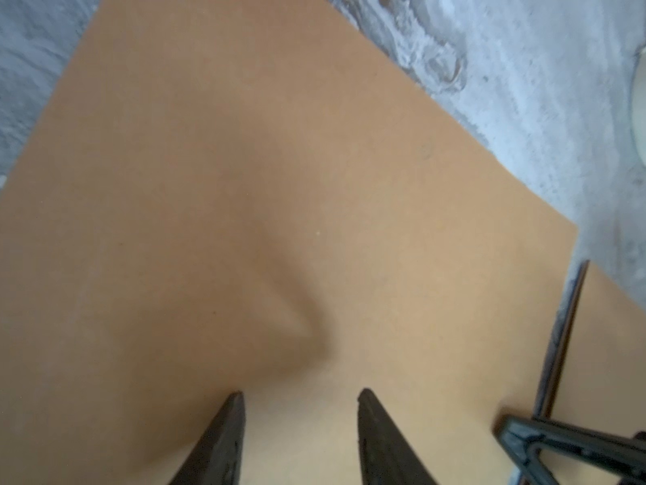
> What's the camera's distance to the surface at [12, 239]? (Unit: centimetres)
Depth: 6.4 centimetres.
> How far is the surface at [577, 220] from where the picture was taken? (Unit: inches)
Roughly 7.5 inches from the viewpoint.
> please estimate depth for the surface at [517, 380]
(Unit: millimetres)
Maybe 163 millimetres.
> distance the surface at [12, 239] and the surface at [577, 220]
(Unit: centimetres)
Just about 27.7 centimetres.
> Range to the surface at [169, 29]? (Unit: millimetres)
Its depth is about 81 millimetres.
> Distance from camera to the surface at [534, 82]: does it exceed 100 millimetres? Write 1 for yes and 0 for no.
1
